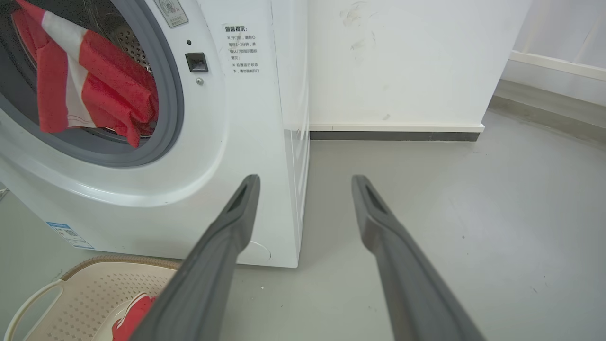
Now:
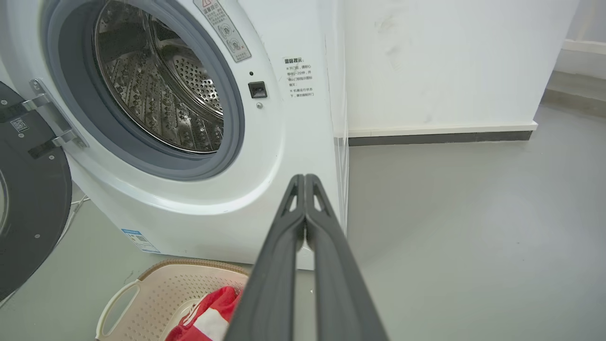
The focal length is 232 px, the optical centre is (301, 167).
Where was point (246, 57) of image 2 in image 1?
[183, 21]
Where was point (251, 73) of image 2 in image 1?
[188, 41]
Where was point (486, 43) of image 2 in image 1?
[443, 45]
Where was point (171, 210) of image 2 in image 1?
[103, 201]
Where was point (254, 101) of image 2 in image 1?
[193, 75]
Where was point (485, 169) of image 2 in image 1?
[437, 167]
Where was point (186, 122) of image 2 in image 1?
hidden
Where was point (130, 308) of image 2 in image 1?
[52, 312]
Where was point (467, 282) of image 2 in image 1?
hidden
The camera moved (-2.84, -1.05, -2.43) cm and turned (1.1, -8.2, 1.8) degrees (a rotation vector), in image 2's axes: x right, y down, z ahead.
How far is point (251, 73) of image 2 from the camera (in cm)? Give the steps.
In image 1: (188, 41)
Lens distortion: small
With the camera's turn undone = (188, 41) rotated by (-1.1, 8.2, -1.8) degrees = (224, 56)
Parallax in x = 224 − 251 = -27 px
Pixels from centre = 224 − 301 = -77 px
Depth = (focal length × move right − pixels from centre × move ahead) / parallax = (232 × (-2.84) − (-77) × (-2.43)) / (-27) = (-658.88 − 187.11) / (-27) = -845.99 / (-27) = 31.3 cm
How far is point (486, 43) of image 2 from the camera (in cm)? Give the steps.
In image 1: (443, 45)
Lens distortion: too large to triangulate
Depth by eye ≈ 68.5 cm
